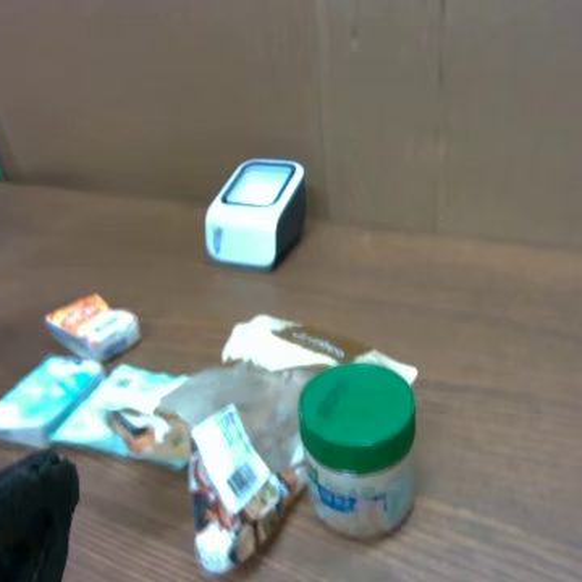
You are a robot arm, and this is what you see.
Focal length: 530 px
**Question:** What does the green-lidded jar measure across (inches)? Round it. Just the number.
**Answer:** 2

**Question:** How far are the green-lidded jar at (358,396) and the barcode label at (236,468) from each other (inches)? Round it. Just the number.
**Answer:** 3

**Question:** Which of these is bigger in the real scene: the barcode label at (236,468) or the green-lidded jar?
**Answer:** green-lidded jar

